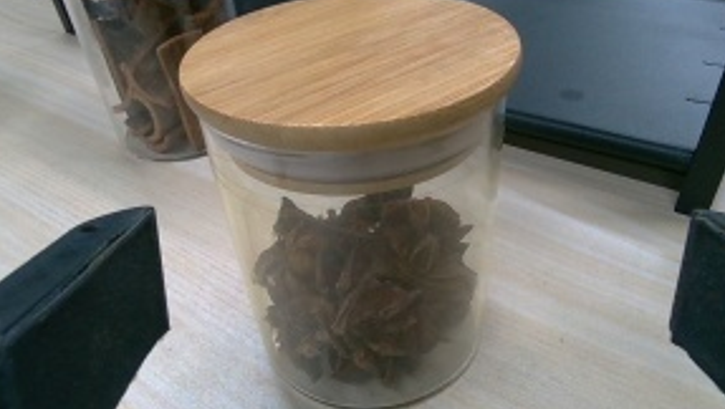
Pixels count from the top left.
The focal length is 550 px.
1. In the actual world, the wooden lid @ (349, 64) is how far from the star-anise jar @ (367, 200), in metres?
0.026 metres
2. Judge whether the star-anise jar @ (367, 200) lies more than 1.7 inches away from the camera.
Yes
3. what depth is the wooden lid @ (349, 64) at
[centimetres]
10.3 centimetres
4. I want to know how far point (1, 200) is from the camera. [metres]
0.225 metres
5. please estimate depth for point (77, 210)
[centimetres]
21.5 centimetres
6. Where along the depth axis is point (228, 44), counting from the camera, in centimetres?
11.4 centimetres
